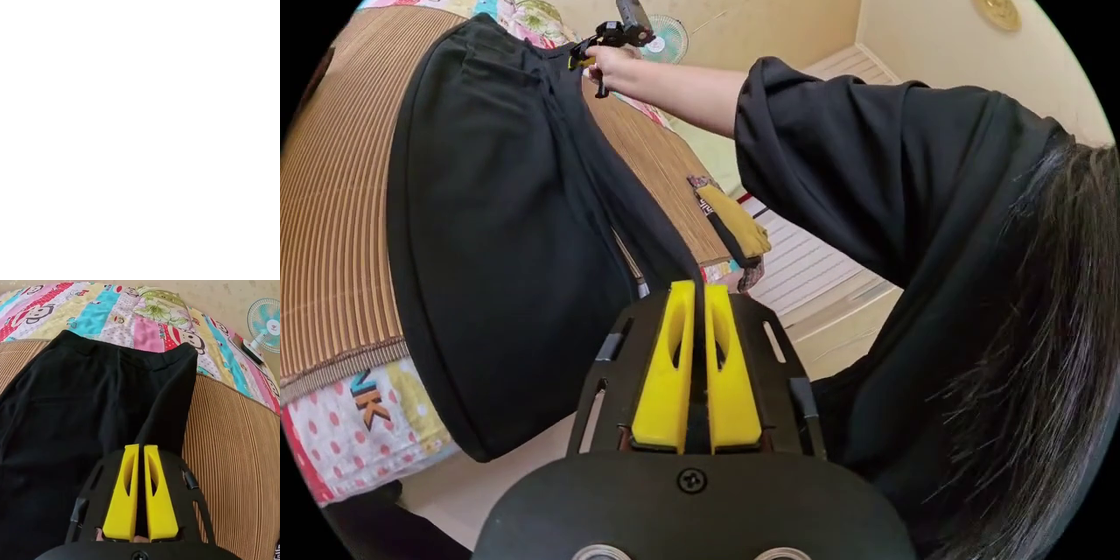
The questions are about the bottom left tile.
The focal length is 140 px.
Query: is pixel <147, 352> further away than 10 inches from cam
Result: yes
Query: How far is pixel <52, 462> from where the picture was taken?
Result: The camera is 7.8 inches from pixel <52, 462>.
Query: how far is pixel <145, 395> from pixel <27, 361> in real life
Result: About 12.4 inches apart.
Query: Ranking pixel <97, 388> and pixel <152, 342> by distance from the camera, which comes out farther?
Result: I think pixel <152, 342>.
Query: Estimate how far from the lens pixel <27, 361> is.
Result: 11.4 inches from the camera.
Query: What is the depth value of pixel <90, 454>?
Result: Estimated at 8.9 inches.
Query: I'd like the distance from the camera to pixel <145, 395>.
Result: I'd estimate 12.7 inches.
